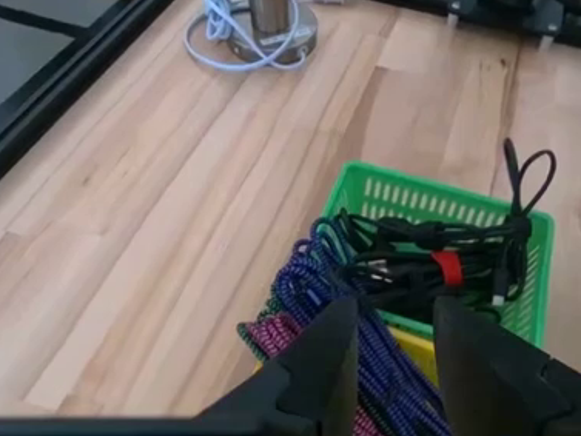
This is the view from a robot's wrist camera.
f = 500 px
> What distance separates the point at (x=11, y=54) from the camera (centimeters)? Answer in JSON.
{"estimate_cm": 194.2}
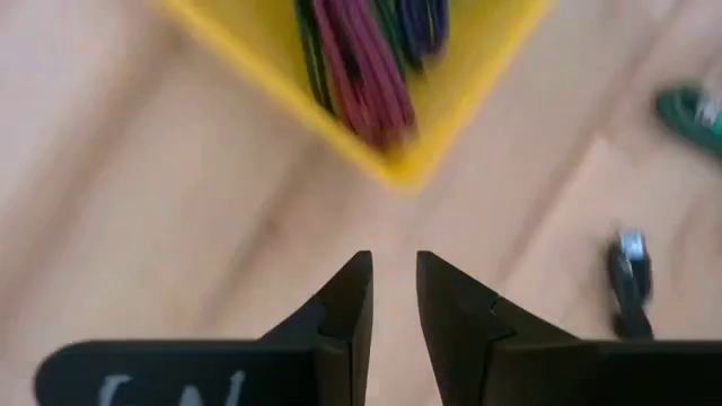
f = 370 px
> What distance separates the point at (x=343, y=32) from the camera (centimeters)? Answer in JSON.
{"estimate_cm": 13.9}
